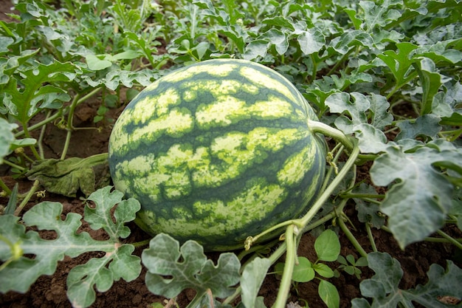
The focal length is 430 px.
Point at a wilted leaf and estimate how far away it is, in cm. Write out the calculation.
Location: (71, 174)
Endpoints: (26, 176), (109, 173)
Size in the image = sqrt((109 - 26)^2 + (176 - 173)^2) = 83 px
Actual size ≈ 13.0 cm
Distance from the camera = focal length * actual size / size in the image = 430 * 13.0 / 83 = 67.3 cm
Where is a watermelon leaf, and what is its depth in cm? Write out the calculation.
Location: (187, 269)
Endpoints: (142, 260), (238, 279)
Size in the image = sqrt((238 - 142)^2 + (279 - 260)^2) = 98 px
Actual size ≈ 11.2 cm
Distance from the camera = focal length * actual size / size in the image = 430 * 11.2 / 98 = 49.1 cm
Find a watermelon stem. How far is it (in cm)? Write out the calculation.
Location: (330, 188)
Endpoints: (302, 225), (359, 148)
Size in the image = sqrt((359 - 302)^2 + (225 - 148)^2) = 96 px
Actual size ≈ 12.1 cm
Distance from the camera = focal length * actual size / size in the image = 430 * 12.1 / 96 = 54.2 cm
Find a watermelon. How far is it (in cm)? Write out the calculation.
Location: (218, 154)
Endpoints: (108, 161), (324, 145)
Size in the image = sqrt((324 - 108)^2 + (161 - 145)^2) = 217 px
Actual size ≈ 27.1 cm
Distance from the camera = focal length * actual size / size in the image = 430 * 27.1 / 217 = 53.7 cm
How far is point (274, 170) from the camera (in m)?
0.529
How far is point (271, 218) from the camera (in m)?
0.549
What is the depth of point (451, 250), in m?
0.718
